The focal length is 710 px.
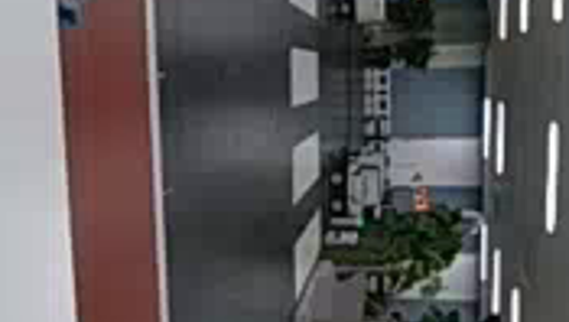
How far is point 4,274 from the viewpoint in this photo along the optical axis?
0.409 m

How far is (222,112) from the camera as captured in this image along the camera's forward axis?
14.047 ft

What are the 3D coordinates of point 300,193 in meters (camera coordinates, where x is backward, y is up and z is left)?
(-7.066, -0.328, -0.142)

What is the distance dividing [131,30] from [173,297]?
1.315 metres

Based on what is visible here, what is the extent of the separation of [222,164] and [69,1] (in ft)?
7.797

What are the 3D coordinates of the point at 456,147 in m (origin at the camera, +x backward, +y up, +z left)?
(-10.833, 0.185, -2.535)

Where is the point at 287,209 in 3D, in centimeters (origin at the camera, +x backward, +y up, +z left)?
(-639.7, -44.4, -1.2)

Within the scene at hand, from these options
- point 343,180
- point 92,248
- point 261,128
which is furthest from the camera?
point 343,180

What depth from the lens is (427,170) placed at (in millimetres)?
10926

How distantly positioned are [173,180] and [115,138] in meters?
0.671

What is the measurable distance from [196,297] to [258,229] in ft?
4.912

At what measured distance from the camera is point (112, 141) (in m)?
2.755

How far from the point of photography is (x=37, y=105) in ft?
1.456

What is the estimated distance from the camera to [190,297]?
365.6cm

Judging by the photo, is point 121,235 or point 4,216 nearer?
point 4,216

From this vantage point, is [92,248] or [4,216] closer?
[4,216]

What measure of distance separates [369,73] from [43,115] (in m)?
10.898

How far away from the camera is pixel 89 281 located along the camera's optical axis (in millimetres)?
2601

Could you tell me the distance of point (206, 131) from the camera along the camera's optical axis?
3.928 metres

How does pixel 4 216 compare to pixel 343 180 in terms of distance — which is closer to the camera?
pixel 4 216

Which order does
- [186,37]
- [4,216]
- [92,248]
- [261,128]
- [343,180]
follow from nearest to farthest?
[4,216] → [92,248] → [186,37] → [261,128] → [343,180]

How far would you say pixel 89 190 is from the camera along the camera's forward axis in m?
2.589

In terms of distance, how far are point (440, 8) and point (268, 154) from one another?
20.691ft
